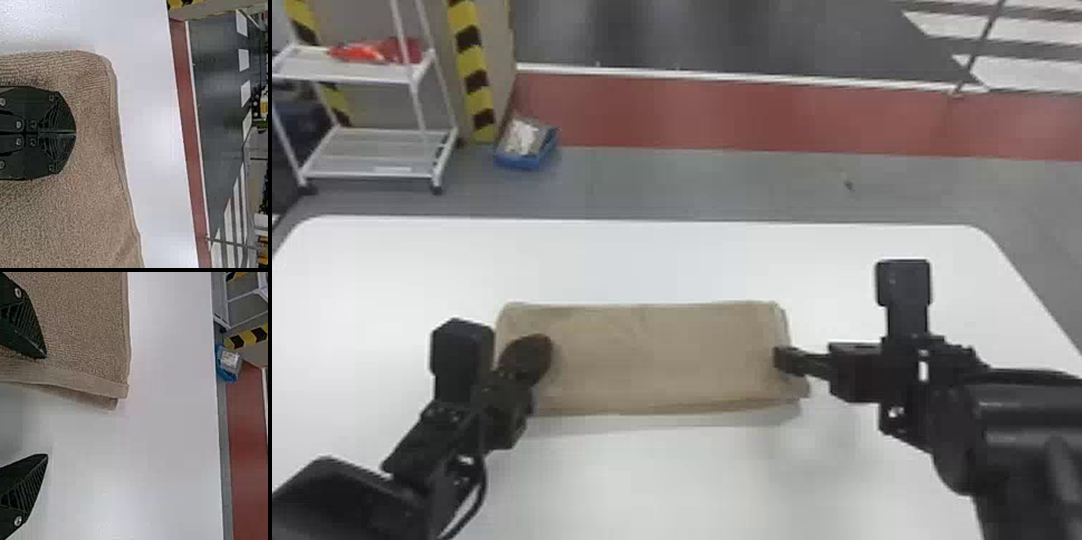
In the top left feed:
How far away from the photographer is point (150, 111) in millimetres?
358

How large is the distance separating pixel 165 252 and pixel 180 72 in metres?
2.438

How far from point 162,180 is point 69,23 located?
258mm

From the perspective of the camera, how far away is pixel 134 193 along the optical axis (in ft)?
1.065

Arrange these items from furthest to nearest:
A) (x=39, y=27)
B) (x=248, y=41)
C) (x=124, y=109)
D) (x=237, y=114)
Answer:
(x=248, y=41), (x=237, y=114), (x=124, y=109), (x=39, y=27)

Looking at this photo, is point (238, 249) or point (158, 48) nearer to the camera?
point (158, 48)

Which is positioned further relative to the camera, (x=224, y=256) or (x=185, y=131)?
(x=224, y=256)

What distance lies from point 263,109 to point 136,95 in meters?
8.706

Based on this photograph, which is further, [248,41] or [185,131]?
[248,41]

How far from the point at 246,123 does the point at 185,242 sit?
700.7 cm

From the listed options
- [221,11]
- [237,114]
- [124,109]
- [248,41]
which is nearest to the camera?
[124,109]

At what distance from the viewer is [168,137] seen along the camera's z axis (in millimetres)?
404

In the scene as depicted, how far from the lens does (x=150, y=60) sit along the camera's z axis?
357 mm

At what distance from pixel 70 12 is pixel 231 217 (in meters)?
5.235

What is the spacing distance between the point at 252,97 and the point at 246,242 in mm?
4784

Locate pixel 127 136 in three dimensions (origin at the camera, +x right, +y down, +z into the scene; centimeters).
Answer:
(-0.7, 0.4, 31.5)

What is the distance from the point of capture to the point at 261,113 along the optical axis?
784.7cm

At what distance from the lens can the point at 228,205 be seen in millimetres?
4505

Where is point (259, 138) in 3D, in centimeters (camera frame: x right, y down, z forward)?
(461.2, 18.7, 847.1)

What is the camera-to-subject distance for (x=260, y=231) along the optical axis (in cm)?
668.0

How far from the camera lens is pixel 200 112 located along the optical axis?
10.485ft

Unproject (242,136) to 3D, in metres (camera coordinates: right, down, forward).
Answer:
(2.879, 0.075, 6.148)

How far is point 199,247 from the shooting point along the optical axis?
10.057 ft
